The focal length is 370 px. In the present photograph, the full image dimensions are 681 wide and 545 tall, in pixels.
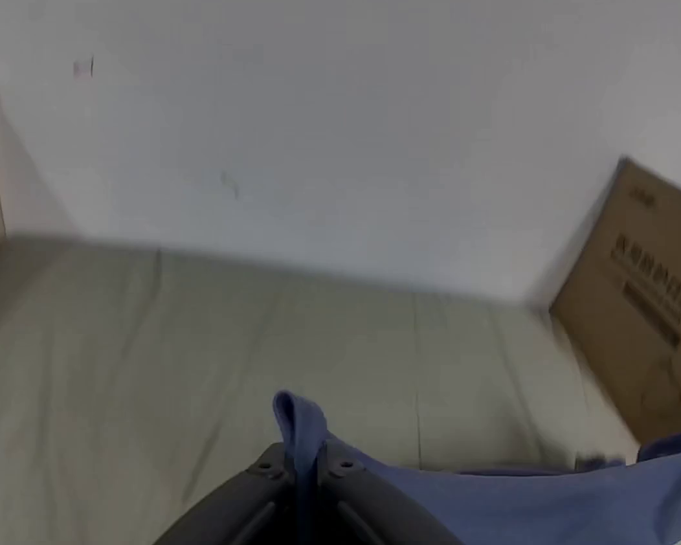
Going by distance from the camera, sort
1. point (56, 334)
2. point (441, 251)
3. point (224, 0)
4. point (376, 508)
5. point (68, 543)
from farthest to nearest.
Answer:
point (441, 251), point (224, 0), point (56, 334), point (68, 543), point (376, 508)

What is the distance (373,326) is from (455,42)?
1.915 feet

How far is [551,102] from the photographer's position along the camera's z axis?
0.695m

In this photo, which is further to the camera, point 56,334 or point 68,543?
point 56,334

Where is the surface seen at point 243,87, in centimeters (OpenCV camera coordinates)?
(-17.6, -35.4, 62.9)

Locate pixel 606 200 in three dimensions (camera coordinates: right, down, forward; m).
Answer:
(0.711, -0.198, 0.817)

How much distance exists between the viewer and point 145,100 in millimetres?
609

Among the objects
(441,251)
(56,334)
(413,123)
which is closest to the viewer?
(56,334)

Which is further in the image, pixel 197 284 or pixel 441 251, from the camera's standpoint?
pixel 441 251

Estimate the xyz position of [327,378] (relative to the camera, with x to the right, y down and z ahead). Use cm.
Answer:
(-1.8, 16.1, 54.0)

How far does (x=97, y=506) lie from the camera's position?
0.900 ft

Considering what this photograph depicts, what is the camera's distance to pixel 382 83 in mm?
655

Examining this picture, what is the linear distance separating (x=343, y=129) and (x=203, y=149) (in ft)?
0.922

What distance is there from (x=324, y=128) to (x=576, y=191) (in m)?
0.651

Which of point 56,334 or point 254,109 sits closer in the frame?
point 56,334

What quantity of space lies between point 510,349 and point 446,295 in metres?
0.205

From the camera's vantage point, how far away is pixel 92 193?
2.250 feet

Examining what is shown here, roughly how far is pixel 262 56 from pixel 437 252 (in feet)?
1.889

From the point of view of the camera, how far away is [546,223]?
86.1 centimetres

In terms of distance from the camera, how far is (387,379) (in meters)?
0.570

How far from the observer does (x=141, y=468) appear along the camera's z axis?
332 millimetres

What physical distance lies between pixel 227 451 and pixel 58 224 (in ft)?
2.315

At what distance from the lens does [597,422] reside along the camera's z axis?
598 millimetres
